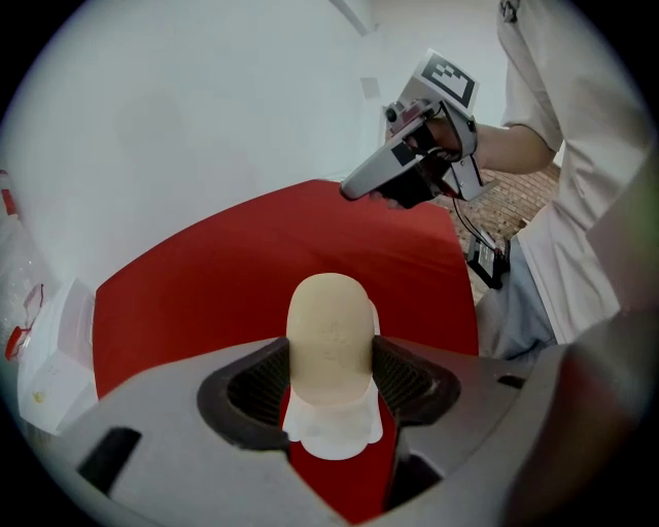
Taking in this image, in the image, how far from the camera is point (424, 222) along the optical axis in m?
0.44

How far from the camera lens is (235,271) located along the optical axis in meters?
0.27

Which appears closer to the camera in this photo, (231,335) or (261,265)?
(231,335)

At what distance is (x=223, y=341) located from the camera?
17.2cm

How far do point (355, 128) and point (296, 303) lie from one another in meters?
1.40

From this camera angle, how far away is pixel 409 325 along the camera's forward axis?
196 mm

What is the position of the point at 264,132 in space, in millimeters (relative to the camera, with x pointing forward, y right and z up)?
(506, -276, 545)

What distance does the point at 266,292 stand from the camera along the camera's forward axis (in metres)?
0.24

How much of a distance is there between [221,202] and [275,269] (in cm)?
45.6

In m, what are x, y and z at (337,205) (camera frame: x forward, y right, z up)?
(0.524, 0.024, 0.201)

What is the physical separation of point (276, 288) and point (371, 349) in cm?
19.5

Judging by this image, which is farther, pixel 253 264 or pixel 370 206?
pixel 370 206

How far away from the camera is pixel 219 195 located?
48.5 centimetres

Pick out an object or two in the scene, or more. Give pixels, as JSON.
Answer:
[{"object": "white soap dish", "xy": [327, 430]}]

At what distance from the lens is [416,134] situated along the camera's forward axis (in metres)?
0.11

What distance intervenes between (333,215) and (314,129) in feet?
2.19

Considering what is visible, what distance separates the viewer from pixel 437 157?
0.438 feet

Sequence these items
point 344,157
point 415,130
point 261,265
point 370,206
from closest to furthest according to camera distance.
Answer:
point 415,130
point 261,265
point 370,206
point 344,157
